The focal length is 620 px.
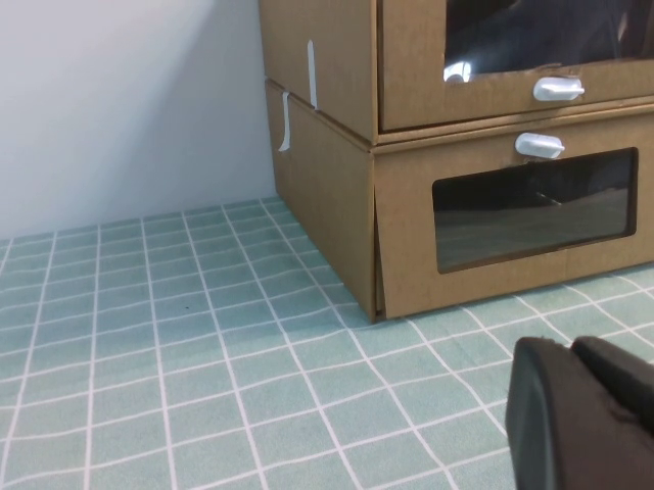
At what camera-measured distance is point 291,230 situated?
669mm

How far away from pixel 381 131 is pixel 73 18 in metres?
0.39

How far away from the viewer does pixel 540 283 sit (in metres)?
0.52

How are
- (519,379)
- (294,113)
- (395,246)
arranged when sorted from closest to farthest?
(519,379)
(395,246)
(294,113)

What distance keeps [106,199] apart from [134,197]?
3.0 centimetres

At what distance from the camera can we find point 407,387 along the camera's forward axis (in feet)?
1.37

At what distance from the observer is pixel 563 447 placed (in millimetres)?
79

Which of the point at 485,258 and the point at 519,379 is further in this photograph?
the point at 485,258

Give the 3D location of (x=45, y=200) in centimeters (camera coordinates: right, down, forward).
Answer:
(-30.6, -5.9, 69.4)

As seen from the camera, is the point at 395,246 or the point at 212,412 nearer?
the point at 212,412

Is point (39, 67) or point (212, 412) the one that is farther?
point (39, 67)

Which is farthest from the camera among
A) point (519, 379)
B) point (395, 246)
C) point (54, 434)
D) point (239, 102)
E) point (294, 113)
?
point (239, 102)

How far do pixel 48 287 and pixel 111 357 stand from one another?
154 mm

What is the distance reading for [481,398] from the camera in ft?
1.32

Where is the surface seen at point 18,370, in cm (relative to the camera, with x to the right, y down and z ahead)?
(-22.2, 8.6, 46.1)

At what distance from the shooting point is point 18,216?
692 millimetres

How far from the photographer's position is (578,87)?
451 mm

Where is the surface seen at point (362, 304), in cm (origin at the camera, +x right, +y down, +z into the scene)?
(3.4, 4.2, 50.7)

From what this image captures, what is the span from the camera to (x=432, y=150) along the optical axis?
1.477ft

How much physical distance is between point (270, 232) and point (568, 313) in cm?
31.3

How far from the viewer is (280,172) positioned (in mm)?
732

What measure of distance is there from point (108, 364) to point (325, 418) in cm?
17.4

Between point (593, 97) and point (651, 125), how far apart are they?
66mm
